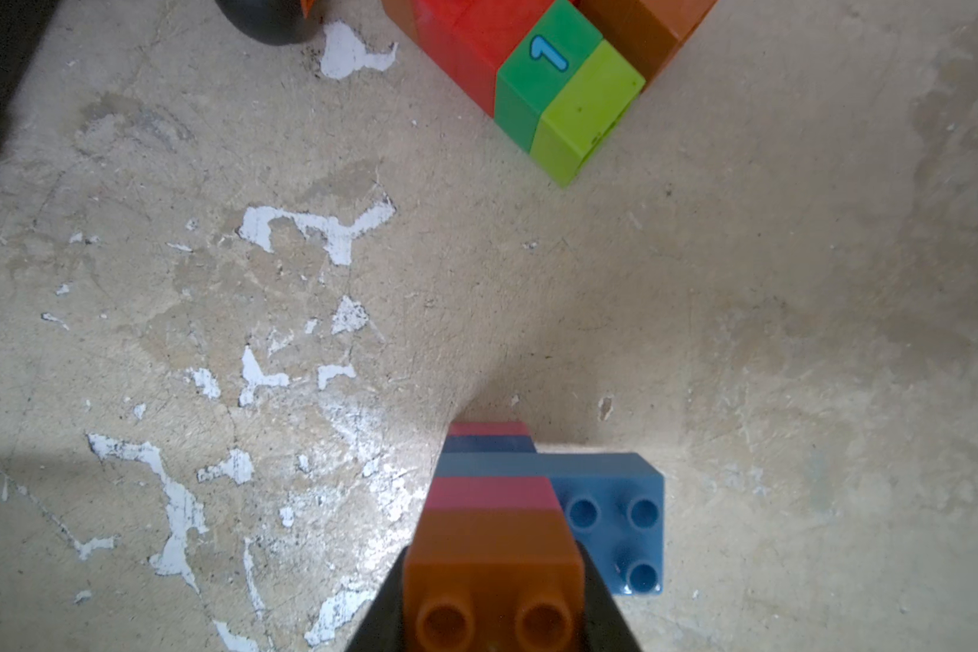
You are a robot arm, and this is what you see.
Input: whats the distance gripper tips -> the orange lego brick @ (494, 564)
Reply in plain English.
Output: Measured from the fingertips, the orange lego brick @ (494, 564) is 1.1 inches away.
